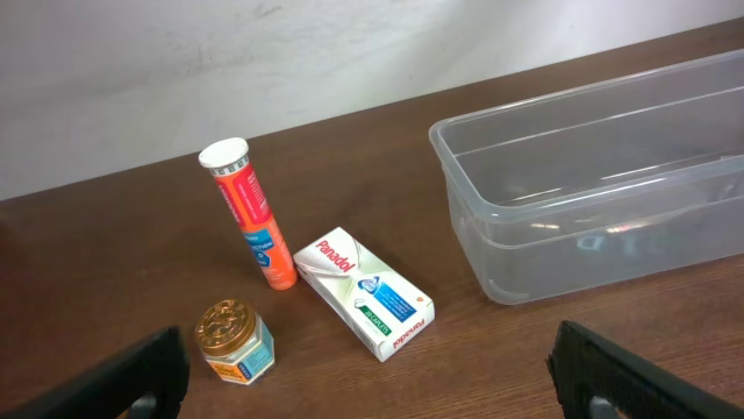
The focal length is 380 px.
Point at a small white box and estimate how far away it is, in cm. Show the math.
Position in the image: (384, 307)
Edges: (337, 311), (387, 265)
Apparent size = √((387 - 337)² + (311 - 265)²) = 68 px
Actual size ≈ 5.1 cm
Depth = focal length × actual size / apparent size = 380 × 5.1 / 68 = 28.5 cm
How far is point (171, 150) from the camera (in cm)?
61.9
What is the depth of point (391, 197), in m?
0.41
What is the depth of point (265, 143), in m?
0.57
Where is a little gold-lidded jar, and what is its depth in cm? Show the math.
Position in the image: (234, 336)
Edges: (209, 309), (262, 374)
Apparent size = √((262 - 209)² + (374 - 309)²) = 84 px
Actual size ≈ 5.8 cm
Depth = focal length × actual size / apparent size = 380 × 5.8 / 84 = 26.2 cm
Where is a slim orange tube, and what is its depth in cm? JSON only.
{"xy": [223, 157], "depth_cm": 25.5}
